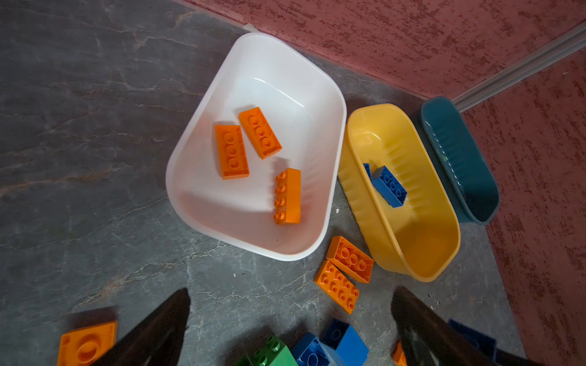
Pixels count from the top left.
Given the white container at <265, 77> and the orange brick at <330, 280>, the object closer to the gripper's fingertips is the orange brick.
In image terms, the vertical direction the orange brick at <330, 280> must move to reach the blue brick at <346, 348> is down.
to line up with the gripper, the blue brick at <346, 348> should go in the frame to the left.
